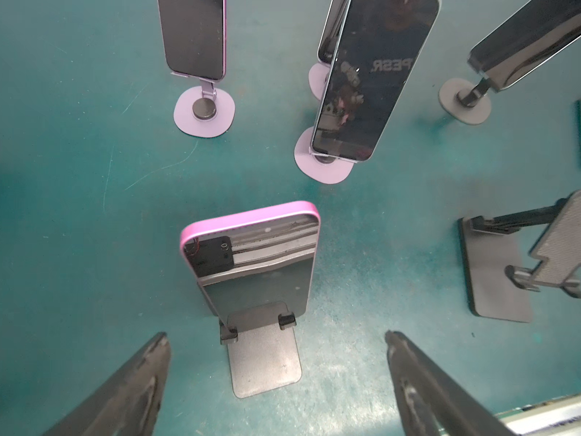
Prompt: Which one is more distant from the lens: the pink-edged phone located at (252,260) or the spot at (376,128)?
Response: The spot at (376,128).

Prompt: distance the pink-edged phone located at (252,260) and the spot at (352,281)
A rough figure will do.
Response: 0.19m.

Prompt: Depth comparison between the dark phone stand located at (264,362) and the spot at (293,217): which is farther?
Response: The dark phone stand located at (264,362).

